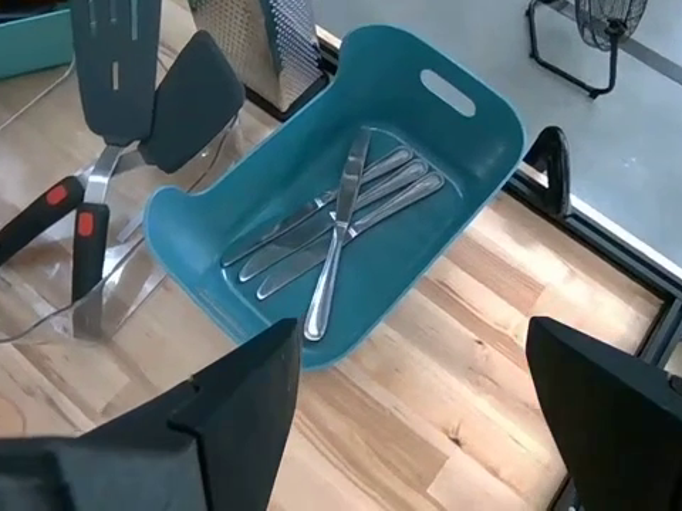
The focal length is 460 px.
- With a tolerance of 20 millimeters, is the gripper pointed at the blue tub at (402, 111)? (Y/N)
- N
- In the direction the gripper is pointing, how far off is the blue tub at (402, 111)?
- 38.3 centimeters
